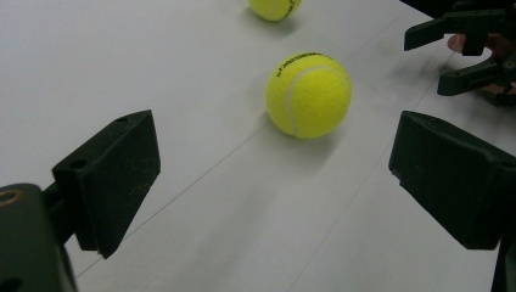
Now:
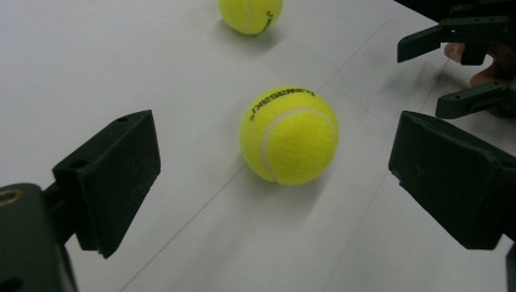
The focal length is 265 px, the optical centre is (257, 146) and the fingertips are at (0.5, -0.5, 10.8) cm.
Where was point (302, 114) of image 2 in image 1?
[322, 70]
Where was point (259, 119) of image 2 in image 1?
[285, 74]
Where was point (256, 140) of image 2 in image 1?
[282, 91]
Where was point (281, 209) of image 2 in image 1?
[298, 160]
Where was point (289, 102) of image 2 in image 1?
[311, 61]
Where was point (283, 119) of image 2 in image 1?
[306, 73]
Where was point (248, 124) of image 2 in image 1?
[275, 80]
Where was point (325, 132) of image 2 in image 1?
[340, 87]
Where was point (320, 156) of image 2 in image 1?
[335, 107]
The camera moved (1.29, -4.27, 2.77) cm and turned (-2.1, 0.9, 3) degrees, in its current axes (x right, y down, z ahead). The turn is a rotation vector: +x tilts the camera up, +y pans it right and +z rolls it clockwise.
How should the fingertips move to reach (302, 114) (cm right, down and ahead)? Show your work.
In image 1: (322, 70)
Lens distortion: small
Corrected for the turn = (322, 70) rotated by (2.1, -0.9, -3) degrees = (314, 56)
Disparity in y = 56 - 114 = -58 px
Pixels from centre = 56 - 146 = -90 px
Depth = (focal length · move down - pixels from centre · move ahead) / disparity = (265 · (-4.27) - (-90) · 2.77) / (-58) = (-1131.55 - (-249.3)) / (-58) = -882.25 / (-58) = 15.2 cm
Right of the camera = (x - centre x) · depth / focal length = (302 - 257) · 15.2 / 265 = 2.6 cm
Down from the camera = (y - centre y) · depth / focal length = (114 - 146) · 15.2 / 265 = -1.8 cm
From the fingertips = (right, down, depth) - fingertips = (2.6, -1.8, 15.2) - (0.5, -0.5, 10.8) = (2.1, -1.3, 4.4) cm
Would the fingertips close on that exact spot? no
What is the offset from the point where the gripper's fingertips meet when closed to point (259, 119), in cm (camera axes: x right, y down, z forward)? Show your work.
In image 1: (285, 74)
Lens distortion: small
Corrected for the turn = (285, 74) rotated by (2.1, -0.9, -3) degrees = (277, 62)
Disparity in y = 62 - 119 = -57 px
Pixels from centre = 62 - 146 = -84 px
Depth = (focal length · move down - pixels from centre · move ahead) / disparity = (265 · (-4.27) - (-84) · 2.77) / (-57) = (-1131.55 - (-232.68)) / (-57) = -898.87 / (-57) = 15.8 cm
Right of the camera = (x - centre x) · depth / focal length = (259 - 257) · 15.8 / 265 = 0.1 cm
Down from the camera = (y - centre y) · depth / focal length = (119 - 146) · 15.8 / 265 = -1.6 cm
From the fingertips = (right, down, depth) - fingertips = (0.1, -1.6, 15.8) - (0.5, -0.5, 10.8) = (-0.4, -1.1, 5.0) cm
Would the fingertips close on that exact spot? no
